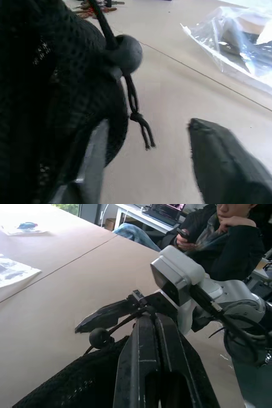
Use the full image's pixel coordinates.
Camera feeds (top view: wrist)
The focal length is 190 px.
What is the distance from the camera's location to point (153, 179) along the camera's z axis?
129 mm

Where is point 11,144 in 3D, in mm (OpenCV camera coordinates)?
(-53, 18, 75)

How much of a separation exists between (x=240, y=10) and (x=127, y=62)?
22.9 centimetres

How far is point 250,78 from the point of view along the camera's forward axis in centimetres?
22.5

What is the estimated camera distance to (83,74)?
83mm

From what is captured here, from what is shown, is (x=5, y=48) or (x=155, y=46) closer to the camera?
(x=5, y=48)

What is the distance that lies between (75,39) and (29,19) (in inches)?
0.72

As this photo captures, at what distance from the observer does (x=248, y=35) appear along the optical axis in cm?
23.0

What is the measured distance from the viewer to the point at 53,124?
83 millimetres

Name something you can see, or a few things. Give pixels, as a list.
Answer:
- pouch (37, 86)

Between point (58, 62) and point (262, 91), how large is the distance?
229 millimetres

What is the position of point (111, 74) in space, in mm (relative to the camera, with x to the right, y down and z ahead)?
(-12, -13, 89)

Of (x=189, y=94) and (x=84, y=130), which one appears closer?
(x=84, y=130)

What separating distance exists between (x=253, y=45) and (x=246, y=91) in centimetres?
5.8

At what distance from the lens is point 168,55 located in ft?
0.86

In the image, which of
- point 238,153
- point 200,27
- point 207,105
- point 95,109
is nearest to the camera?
point 238,153

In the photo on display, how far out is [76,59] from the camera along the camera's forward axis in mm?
81

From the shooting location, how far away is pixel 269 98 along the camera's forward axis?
0.21 meters
